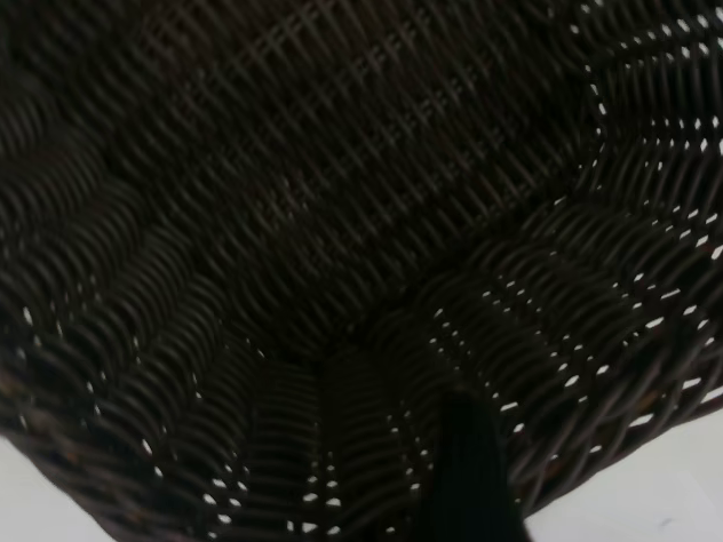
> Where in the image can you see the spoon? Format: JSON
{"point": null}
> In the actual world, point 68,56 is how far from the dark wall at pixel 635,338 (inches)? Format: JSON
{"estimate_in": null}
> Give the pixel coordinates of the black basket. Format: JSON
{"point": [338, 223]}
